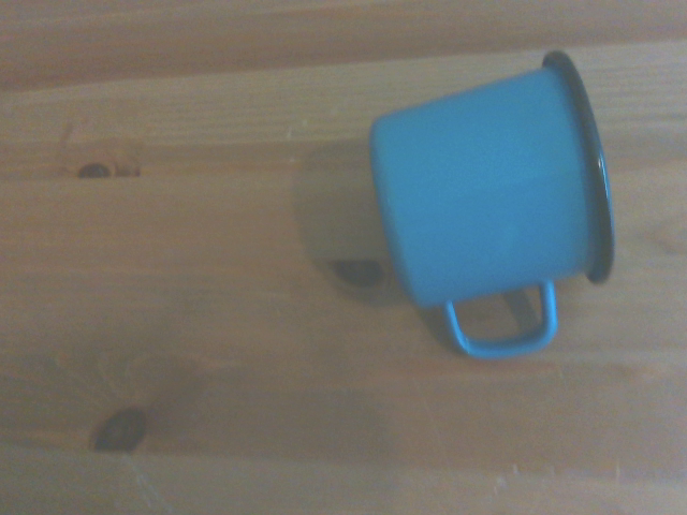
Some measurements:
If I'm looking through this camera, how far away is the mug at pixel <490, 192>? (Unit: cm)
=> 23.4
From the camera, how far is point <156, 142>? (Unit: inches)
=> 14.1
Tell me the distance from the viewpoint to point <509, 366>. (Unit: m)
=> 0.294
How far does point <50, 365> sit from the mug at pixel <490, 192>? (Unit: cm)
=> 24.0
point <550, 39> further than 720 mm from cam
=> No
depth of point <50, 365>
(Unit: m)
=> 0.337
